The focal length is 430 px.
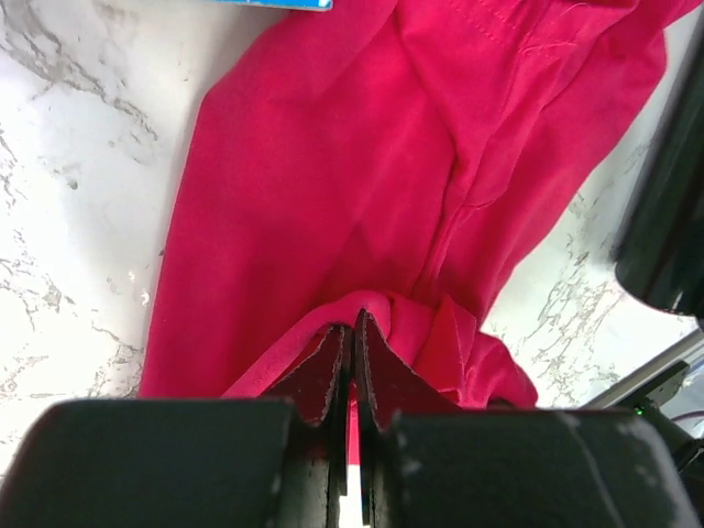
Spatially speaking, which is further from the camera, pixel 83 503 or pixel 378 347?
pixel 378 347

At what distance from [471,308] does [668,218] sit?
0.149 meters

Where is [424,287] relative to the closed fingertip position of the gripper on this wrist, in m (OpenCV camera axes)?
(0.033, -0.008, 0.059)

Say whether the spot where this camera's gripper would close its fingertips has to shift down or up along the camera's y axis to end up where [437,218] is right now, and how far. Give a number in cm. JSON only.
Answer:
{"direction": "up", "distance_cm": 4.0}

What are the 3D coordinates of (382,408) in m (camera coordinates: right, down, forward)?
(0.004, 0.024, 0.071)

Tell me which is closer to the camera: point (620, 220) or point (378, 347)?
point (378, 347)

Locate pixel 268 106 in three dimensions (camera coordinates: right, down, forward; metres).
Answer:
(-0.028, -0.050, 0.135)

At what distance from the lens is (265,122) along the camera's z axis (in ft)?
0.454

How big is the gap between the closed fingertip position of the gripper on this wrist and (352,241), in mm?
44

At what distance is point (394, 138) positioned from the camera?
16.7 centimetres

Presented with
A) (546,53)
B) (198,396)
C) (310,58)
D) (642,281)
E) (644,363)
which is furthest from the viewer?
(644,363)

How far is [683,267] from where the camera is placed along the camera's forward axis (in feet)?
0.875

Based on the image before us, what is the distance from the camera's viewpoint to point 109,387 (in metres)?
0.179

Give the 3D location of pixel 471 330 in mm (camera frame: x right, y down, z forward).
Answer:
(54, 31, 204)

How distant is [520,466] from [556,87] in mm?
184

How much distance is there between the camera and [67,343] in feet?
0.528

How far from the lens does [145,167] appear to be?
0.142m

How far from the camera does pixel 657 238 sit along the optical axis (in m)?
0.275

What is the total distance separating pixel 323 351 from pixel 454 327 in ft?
0.337

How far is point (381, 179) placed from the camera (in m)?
0.174

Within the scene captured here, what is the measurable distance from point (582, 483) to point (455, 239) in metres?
0.183

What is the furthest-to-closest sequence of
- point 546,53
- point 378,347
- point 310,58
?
1. point 546,53
2. point 310,58
3. point 378,347

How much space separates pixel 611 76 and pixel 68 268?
0.764 ft

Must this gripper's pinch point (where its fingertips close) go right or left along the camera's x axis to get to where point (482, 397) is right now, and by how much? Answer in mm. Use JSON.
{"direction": "right", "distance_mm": 62}

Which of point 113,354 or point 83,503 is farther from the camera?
point 113,354

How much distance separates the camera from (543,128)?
0.187 m

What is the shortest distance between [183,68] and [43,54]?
36 millimetres
